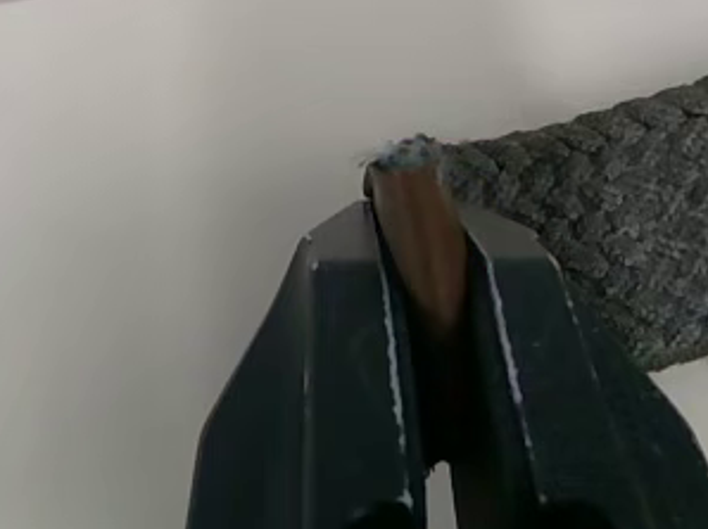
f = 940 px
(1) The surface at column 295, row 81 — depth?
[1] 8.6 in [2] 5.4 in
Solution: 2
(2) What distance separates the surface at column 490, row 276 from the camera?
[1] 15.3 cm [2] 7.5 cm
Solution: 2
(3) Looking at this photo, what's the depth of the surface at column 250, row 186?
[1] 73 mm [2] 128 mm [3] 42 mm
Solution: 2
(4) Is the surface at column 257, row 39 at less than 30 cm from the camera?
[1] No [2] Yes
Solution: 2
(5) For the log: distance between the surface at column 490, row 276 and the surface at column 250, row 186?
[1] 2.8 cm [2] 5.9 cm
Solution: 2
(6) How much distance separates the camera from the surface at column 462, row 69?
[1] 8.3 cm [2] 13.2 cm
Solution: 2
